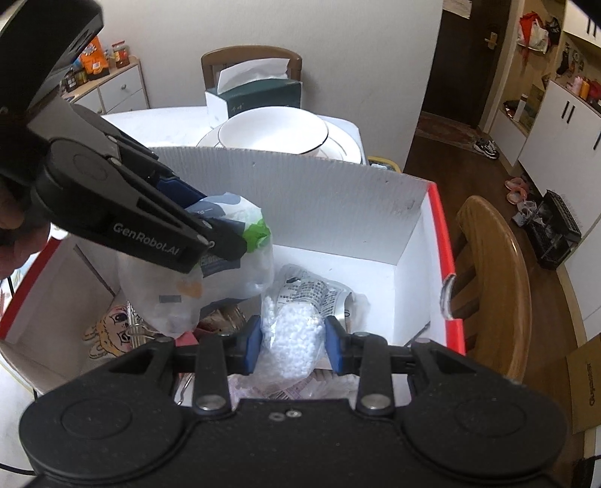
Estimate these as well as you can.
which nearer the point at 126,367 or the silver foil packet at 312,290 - the point at 126,367
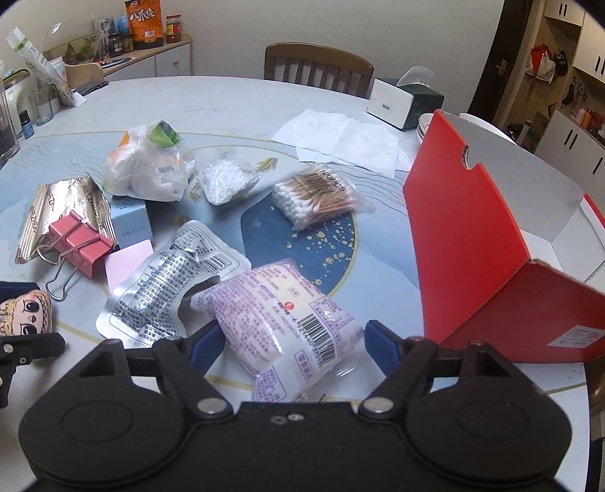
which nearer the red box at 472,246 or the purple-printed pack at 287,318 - the purple-printed pack
